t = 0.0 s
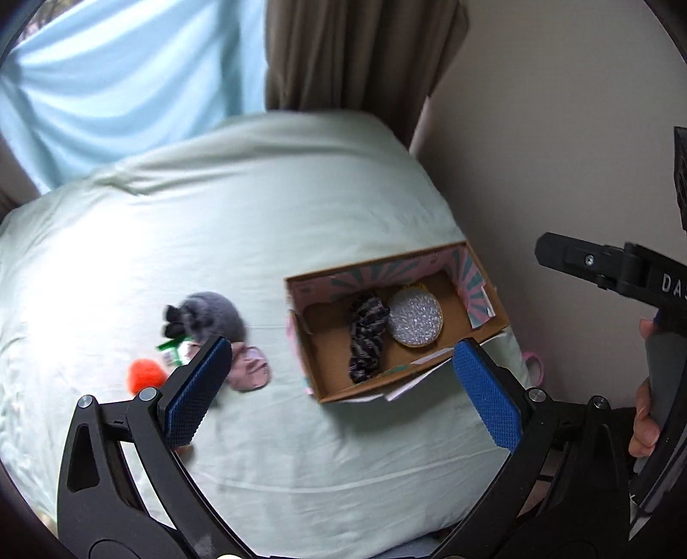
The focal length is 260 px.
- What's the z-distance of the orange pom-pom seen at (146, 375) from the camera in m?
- 0.258m
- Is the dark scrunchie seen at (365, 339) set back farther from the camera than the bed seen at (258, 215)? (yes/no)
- No
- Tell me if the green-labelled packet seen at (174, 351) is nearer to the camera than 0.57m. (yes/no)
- Yes
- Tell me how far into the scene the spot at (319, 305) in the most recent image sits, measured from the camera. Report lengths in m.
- 0.372m
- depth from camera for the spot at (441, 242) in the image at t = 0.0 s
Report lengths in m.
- 0.477m
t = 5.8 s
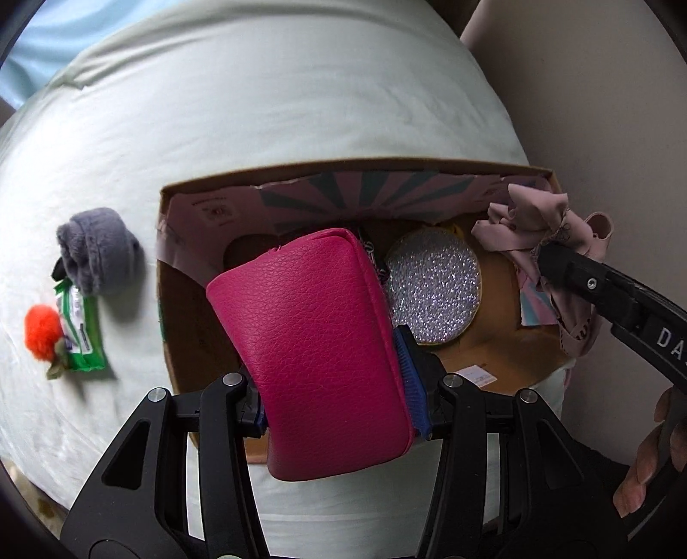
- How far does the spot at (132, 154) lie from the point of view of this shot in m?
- 0.192m
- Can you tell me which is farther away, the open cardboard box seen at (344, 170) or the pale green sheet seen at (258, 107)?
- The pale green sheet
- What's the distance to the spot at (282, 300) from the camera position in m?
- 0.093m
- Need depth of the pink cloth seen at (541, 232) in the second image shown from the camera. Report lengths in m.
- 0.117m
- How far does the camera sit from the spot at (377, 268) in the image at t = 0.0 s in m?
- 0.344m
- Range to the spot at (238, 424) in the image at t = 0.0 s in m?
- 0.274m
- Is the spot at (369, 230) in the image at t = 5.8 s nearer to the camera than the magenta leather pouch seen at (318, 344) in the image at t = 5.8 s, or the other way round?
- The magenta leather pouch seen at (318, 344) in the image at t = 5.8 s
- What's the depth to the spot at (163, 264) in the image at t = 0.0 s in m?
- 0.365m
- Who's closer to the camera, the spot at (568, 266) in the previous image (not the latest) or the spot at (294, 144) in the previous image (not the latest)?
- The spot at (568, 266) in the previous image (not the latest)
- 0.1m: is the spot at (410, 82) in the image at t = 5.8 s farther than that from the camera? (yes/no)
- Yes
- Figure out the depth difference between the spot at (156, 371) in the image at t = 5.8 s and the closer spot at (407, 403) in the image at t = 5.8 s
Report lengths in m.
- 0.081m
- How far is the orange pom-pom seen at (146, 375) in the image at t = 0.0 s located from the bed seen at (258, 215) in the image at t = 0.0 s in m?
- 0.321m
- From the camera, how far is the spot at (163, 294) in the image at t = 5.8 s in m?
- 0.116m
